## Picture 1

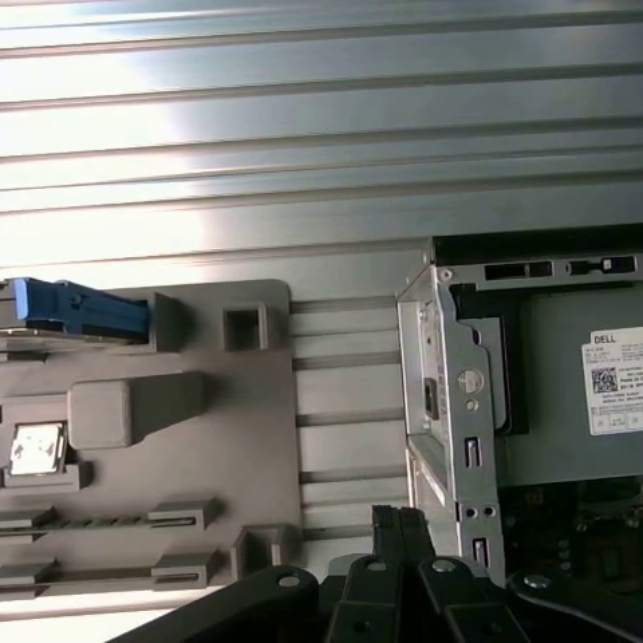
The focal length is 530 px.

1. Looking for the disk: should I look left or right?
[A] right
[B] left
B
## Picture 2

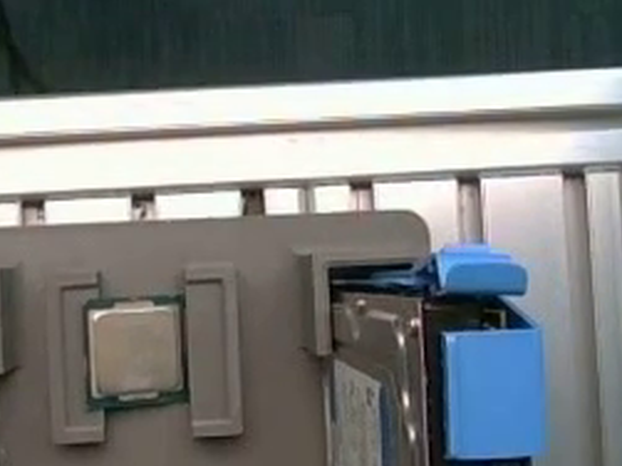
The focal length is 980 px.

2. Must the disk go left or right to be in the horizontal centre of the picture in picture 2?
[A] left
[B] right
A
